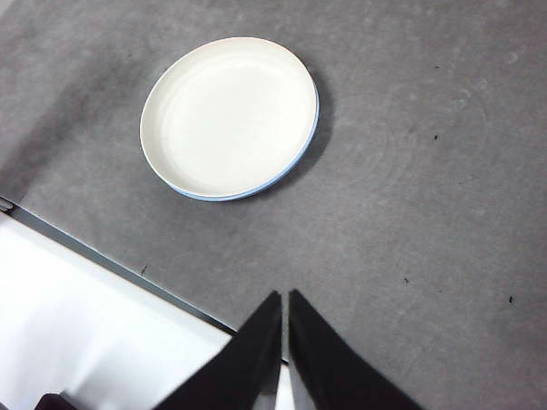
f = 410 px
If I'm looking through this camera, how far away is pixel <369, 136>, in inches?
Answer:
17 in.
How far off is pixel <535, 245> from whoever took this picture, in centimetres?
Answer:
34 cm.
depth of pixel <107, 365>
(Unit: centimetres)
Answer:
41 cm.
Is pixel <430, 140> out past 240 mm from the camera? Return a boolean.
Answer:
True
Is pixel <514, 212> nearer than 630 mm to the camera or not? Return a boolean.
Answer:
True
